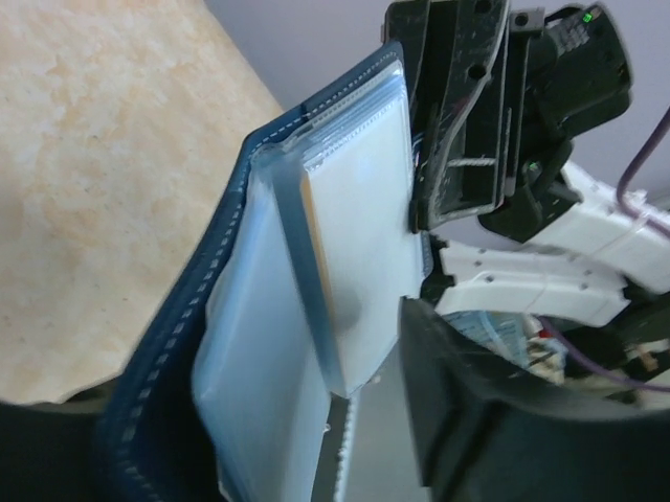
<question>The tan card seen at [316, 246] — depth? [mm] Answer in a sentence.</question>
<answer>The tan card seen at [316, 246] sits about 118 mm away.</answer>
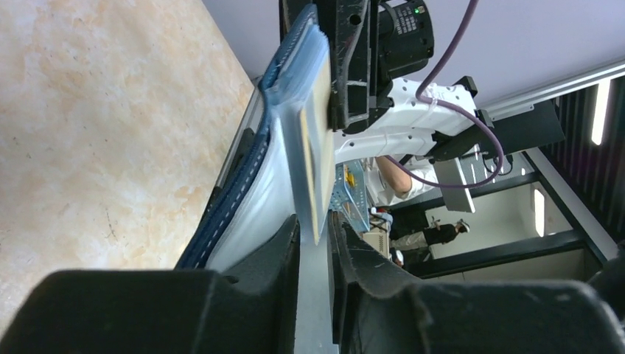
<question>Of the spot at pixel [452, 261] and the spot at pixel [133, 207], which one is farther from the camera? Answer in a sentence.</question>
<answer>The spot at pixel [452, 261] is farther.</answer>
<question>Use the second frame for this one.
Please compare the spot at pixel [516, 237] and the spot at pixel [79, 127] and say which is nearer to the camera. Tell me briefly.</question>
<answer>The spot at pixel [79, 127], it seems.</answer>
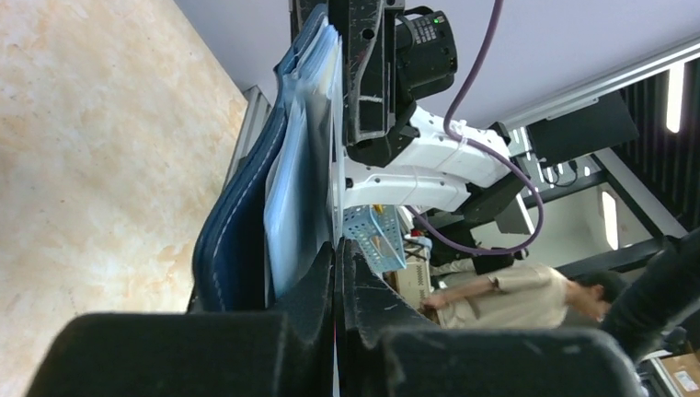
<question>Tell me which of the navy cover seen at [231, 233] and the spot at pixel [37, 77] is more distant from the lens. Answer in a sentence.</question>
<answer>The spot at pixel [37, 77] is the farther one.</answer>
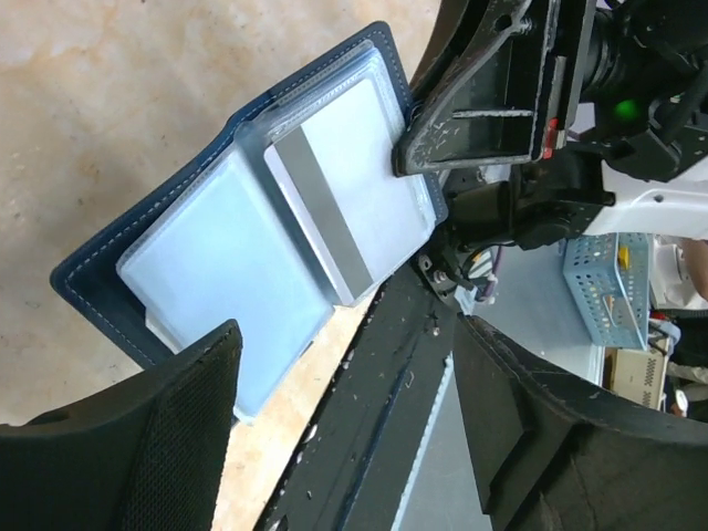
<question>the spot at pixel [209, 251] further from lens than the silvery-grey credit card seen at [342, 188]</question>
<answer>no</answer>
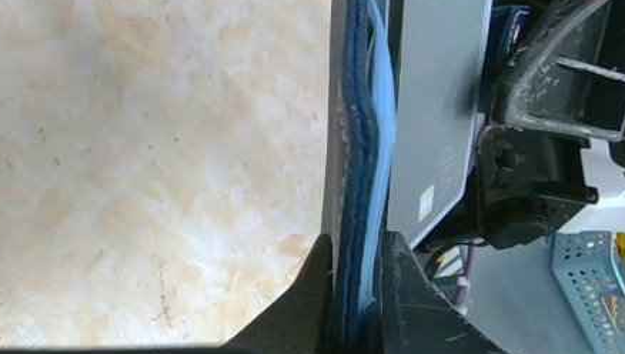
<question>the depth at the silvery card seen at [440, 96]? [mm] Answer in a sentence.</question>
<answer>The depth is 165 mm.</answer>
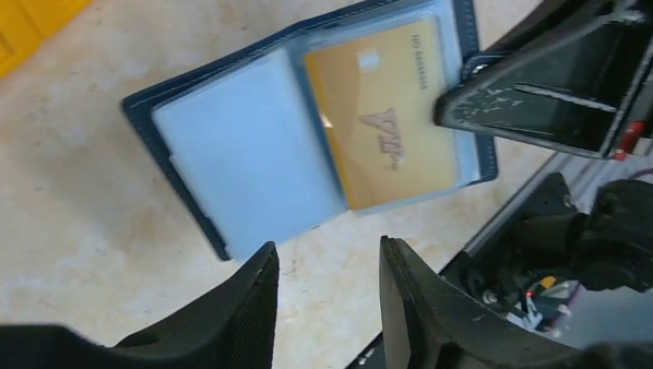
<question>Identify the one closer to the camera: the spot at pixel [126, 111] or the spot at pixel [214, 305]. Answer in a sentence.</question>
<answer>It's the spot at pixel [214, 305].</answer>
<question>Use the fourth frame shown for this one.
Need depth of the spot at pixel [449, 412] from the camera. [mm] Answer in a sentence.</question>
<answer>The camera is 462 mm from the spot at pixel [449, 412].</answer>
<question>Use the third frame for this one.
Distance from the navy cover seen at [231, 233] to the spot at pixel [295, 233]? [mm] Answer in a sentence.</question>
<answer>It's about 24 mm.</answer>
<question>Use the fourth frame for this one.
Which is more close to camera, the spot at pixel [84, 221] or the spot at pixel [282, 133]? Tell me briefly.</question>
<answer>Looks like the spot at pixel [282, 133].</answer>
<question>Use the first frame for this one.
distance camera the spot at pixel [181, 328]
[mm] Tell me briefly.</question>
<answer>Close to 71 mm.</answer>
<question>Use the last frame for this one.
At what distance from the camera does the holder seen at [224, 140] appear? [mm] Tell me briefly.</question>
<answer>198 mm from the camera.</answer>
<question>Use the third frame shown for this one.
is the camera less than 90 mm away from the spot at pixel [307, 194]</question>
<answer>no</answer>
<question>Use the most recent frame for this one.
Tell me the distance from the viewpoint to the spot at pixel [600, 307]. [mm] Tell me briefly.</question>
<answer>Maybe 569 mm.</answer>
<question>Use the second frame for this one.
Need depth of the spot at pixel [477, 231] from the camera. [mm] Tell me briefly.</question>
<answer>About 4198 mm from the camera.</answer>
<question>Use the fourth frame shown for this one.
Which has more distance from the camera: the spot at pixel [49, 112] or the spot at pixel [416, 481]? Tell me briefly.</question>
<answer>Probably the spot at pixel [416, 481].</answer>
